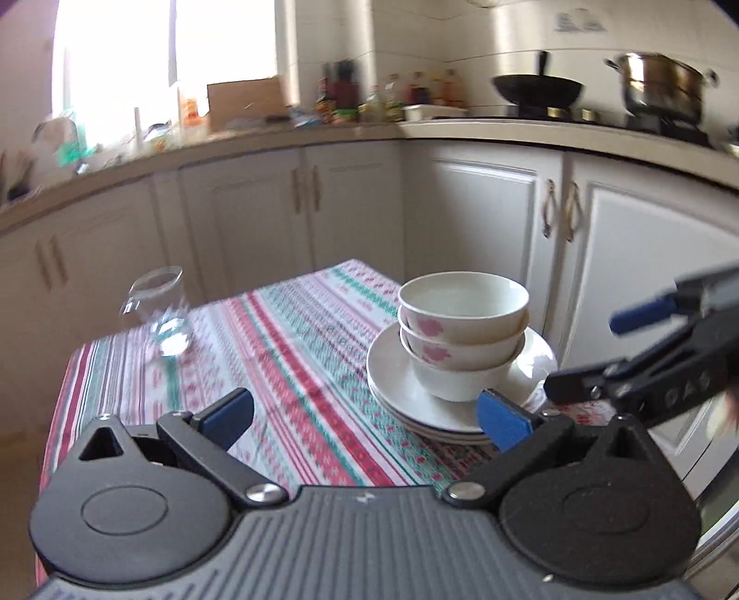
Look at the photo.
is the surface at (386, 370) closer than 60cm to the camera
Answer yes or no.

yes

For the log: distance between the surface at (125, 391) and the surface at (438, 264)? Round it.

103cm

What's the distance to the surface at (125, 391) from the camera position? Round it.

34cm

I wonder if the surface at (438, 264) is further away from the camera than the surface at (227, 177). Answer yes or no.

yes

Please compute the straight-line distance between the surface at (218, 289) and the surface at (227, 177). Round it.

34cm

